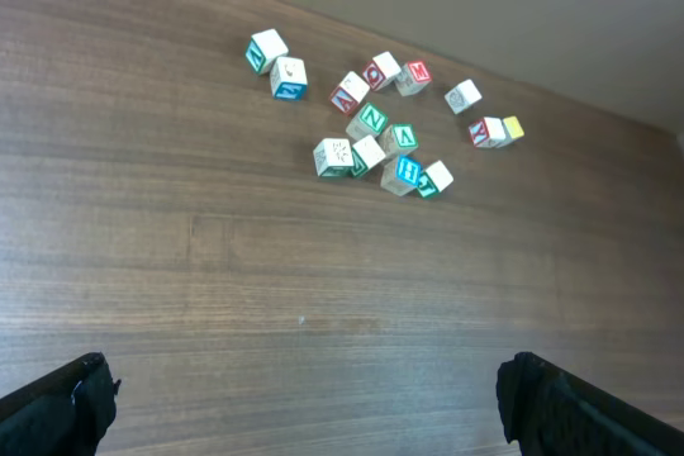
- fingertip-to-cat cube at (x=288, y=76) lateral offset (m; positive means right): -0.025
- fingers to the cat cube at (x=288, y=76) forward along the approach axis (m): 0.377
